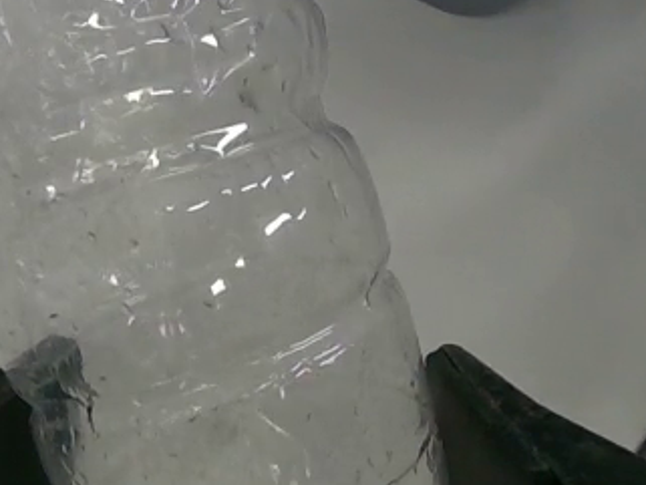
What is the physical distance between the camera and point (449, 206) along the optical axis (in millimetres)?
455

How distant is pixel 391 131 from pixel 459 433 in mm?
339

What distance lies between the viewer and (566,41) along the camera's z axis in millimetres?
555

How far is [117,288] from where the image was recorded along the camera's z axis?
0.099m

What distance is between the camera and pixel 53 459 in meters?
0.118

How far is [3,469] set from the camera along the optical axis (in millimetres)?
103

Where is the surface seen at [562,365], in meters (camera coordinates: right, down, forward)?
(0.141, 0.073, 0.470)

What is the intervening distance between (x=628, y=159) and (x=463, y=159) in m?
0.156

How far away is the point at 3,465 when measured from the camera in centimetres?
10.3

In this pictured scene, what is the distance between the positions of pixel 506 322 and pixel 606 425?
0.310 ft

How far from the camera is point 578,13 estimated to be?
57.1 cm

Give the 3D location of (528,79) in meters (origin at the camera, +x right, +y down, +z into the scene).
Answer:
(0.133, -0.106, 0.523)

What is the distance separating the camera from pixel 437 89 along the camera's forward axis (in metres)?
0.475

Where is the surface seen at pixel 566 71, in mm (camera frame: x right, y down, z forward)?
(165, -116, 546)

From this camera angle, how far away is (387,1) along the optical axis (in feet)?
1.549

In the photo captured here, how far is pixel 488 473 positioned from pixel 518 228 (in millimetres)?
390

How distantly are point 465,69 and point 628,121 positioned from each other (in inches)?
5.96

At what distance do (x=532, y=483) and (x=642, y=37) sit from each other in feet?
1.950
